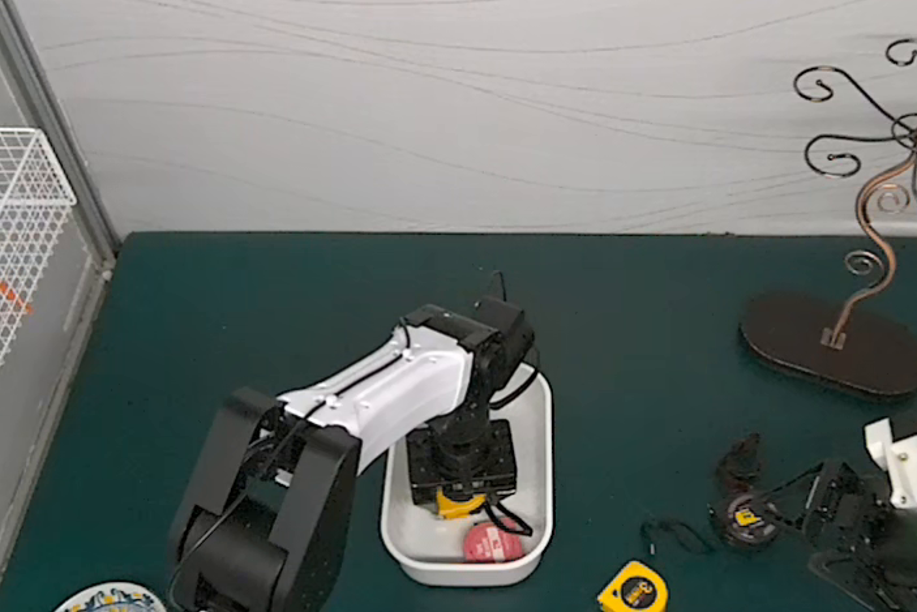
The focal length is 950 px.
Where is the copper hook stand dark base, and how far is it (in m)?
(856, 338), 1.110 m
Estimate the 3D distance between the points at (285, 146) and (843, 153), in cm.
63.8
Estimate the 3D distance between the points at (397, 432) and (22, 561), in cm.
52.2
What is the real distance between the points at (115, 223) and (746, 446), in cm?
83.9
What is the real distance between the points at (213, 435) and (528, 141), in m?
0.656
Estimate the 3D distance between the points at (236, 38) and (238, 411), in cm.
60.0
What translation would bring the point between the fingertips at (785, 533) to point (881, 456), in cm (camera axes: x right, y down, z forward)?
6.7, -6.8, -3.1
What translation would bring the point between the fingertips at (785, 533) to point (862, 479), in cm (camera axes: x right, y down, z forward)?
3.4, -5.7, -8.2
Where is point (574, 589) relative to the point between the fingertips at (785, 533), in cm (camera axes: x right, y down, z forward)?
-16.7, 8.3, 13.4
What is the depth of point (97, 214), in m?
1.191
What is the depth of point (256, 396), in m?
0.600
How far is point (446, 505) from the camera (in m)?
0.964
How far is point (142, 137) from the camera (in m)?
1.129
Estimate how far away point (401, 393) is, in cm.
65.8
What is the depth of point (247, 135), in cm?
113.8
